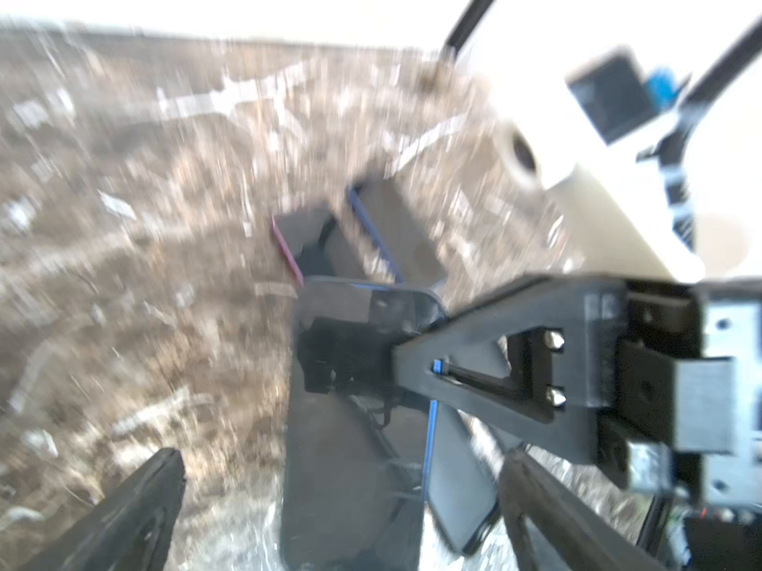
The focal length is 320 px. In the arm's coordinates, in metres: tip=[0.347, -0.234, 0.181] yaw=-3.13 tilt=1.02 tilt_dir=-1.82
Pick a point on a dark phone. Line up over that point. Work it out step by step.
Dark phone: pixel (460, 478)
Where the gripper would land: (246, 472)
Gap right in the image ≈ 0.189 m
Gap up in the image ≈ -0.006 m
Image right, in the arm's axes = (cos(yaw), sin(yaw)) = (cos(-3.13), sin(-3.13)) = (-1.000, -0.012)
Image up, in the arm's axes = (-sin(yaw), cos(yaw)) = (0.012, -1.000)
Move = gap right × image right + gap up × image up = 0.189 × (-1.000, -0.012) + (-0.006) × (0.012, -1.000) = (-0.189, 0.004) m
Goal = tip + move = (0.347, -0.234) + (-0.189, 0.004) = (0.158, -0.230) m
Distance to move = √((-0.189)² + 0.004²) = 0.189 m
Already lined up (within 0.02 m)? 0.189 ≥ 0.02, so no
